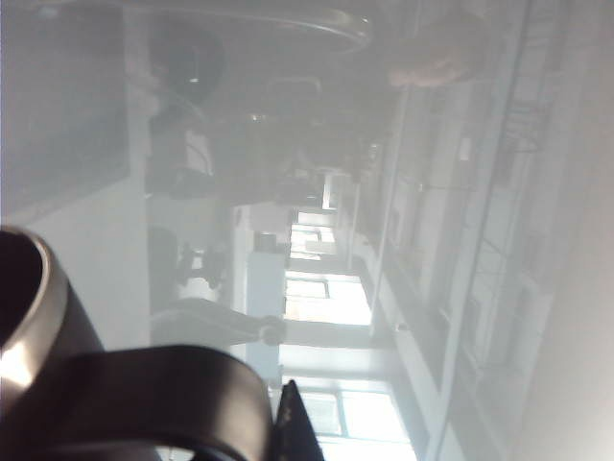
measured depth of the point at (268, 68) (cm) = 31.4
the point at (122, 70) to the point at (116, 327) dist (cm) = 21.1
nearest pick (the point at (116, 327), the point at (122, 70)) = point at (122, 70)
